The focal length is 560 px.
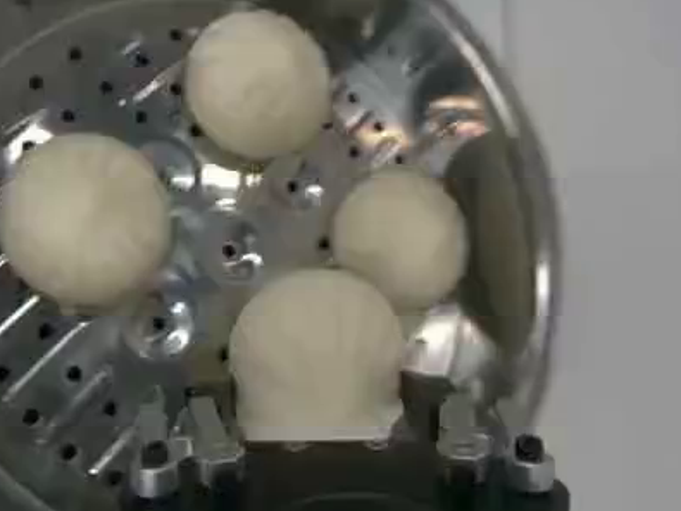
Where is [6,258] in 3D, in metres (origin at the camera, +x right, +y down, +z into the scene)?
(-0.151, 0.001, 0.241)

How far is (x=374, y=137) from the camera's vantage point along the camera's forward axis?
33.1 cm

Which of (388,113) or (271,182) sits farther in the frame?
(388,113)

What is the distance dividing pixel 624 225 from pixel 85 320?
0.541 meters

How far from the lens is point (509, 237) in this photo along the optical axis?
29.1 cm

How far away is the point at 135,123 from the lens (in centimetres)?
27.8

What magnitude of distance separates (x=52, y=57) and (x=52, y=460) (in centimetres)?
19.1

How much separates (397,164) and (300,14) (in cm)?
10.1

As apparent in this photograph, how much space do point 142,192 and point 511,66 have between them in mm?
470

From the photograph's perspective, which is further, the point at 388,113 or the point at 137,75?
the point at 388,113

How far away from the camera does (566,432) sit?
0.522 metres

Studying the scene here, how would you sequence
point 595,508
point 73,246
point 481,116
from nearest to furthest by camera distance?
point 73,246
point 481,116
point 595,508

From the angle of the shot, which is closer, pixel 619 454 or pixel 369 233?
pixel 369 233

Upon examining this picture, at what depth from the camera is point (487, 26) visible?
588 millimetres

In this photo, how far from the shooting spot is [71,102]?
267 millimetres

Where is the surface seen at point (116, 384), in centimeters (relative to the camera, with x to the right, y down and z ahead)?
(-10.4, 5.9, 25.2)

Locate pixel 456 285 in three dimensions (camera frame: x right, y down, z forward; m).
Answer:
(0.061, 0.016, 0.307)

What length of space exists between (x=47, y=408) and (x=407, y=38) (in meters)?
0.253

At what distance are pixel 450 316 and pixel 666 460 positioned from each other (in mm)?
391

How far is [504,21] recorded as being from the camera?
59.9 centimetres

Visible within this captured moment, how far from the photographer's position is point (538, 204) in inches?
11.15

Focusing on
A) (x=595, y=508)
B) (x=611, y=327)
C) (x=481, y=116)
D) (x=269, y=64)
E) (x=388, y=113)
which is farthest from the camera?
(x=611, y=327)

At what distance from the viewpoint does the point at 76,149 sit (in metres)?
0.226
